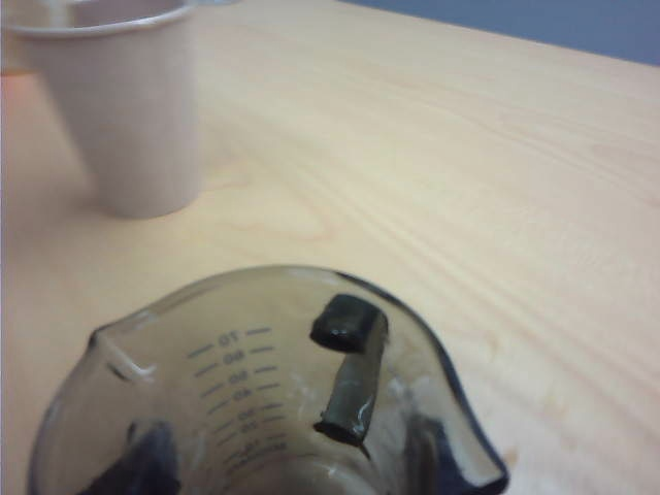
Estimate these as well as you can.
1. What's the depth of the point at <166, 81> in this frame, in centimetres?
20.9cm
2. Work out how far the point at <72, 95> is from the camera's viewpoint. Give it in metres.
0.199m
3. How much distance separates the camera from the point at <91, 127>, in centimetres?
20.9cm
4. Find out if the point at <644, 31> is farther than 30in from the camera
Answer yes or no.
no
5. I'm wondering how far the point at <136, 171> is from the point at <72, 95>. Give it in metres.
0.041m
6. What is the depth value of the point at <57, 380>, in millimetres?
163mm
